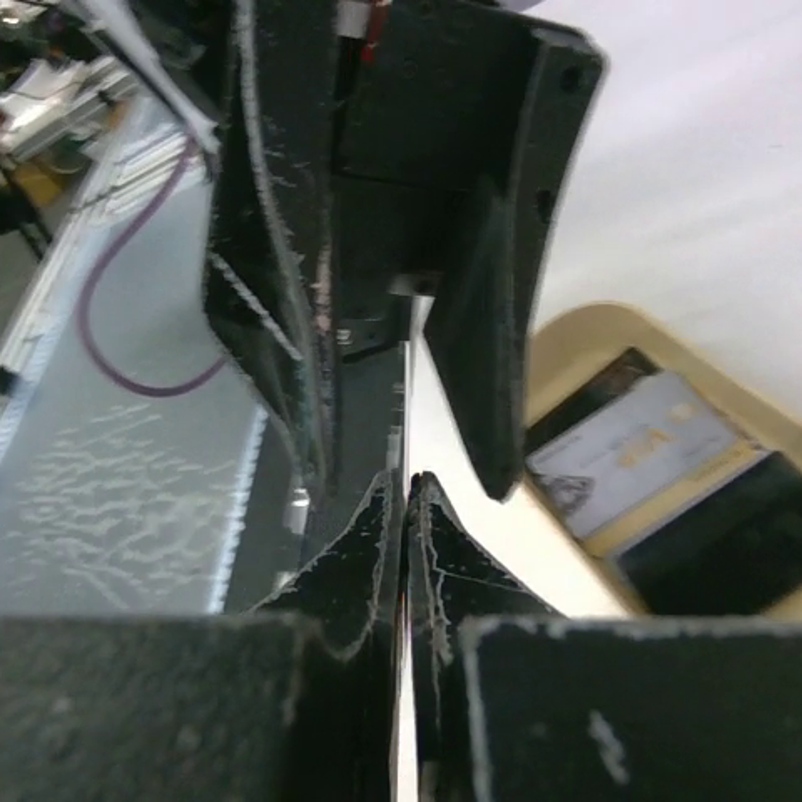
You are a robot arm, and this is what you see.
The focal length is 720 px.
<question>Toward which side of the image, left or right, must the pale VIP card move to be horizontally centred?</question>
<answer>Left.</answer>
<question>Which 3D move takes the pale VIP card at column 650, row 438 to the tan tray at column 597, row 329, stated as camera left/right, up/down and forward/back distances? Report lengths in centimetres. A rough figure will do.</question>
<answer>2 centimetres to the left, 6 centimetres up, 3 centimetres forward.</answer>
